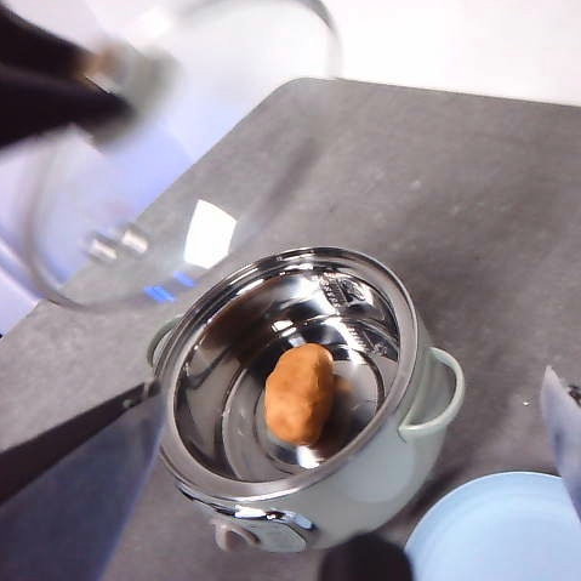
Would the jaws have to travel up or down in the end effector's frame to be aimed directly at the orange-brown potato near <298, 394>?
Down
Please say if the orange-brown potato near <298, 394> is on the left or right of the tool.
Left
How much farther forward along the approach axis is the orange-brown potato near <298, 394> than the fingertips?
About 280 millimeters
